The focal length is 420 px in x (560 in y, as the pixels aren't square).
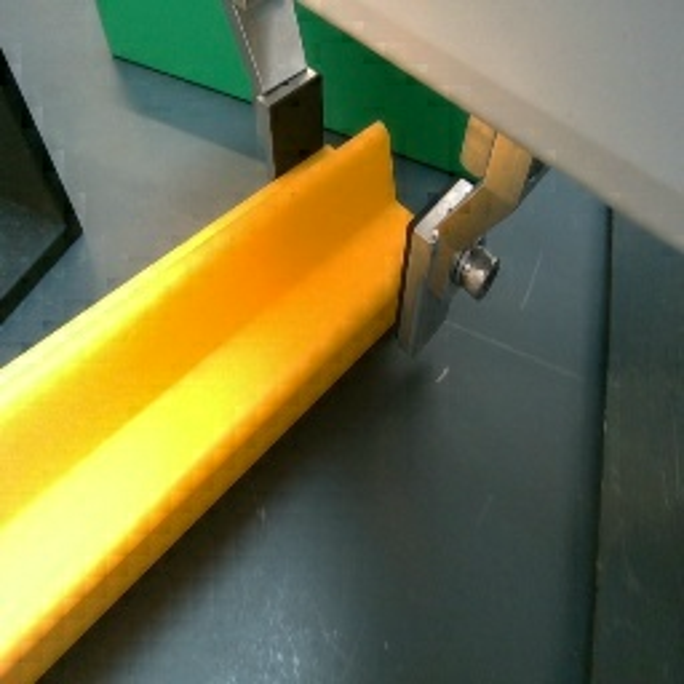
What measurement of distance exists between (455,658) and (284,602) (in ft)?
0.15

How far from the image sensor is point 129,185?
0.20 metres

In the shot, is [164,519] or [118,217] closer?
[164,519]

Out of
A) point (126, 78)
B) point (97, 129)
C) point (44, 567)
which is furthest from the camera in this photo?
point (126, 78)

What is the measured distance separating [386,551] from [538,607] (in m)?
0.04

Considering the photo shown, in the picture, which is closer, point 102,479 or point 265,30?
point 102,479

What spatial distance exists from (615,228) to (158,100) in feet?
0.76

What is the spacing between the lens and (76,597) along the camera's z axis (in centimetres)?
10.3

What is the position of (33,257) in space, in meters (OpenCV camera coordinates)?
(-0.120, -0.025, 0.164)

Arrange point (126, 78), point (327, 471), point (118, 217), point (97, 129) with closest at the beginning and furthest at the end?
point (327, 471) < point (118, 217) < point (97, 129) < point (126, 78)

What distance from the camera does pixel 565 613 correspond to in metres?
0.11

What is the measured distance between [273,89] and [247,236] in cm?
4.3

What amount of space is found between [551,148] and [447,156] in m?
0.14

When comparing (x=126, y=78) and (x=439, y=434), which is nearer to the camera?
(x=439, y=434)

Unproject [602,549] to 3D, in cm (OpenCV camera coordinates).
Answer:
(7.1, 4.1, 11.0)

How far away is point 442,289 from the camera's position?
0.408 feet

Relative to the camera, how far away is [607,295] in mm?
163

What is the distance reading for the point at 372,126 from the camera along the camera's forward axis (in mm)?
159

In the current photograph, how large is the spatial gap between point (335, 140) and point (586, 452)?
6.05 inches

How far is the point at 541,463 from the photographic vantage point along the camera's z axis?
0.428 ft

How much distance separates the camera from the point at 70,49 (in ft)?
0.86

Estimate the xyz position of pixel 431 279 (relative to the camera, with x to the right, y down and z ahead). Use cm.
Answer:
(2.9, -1.4, 12.4)

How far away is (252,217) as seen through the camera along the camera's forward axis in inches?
5.29
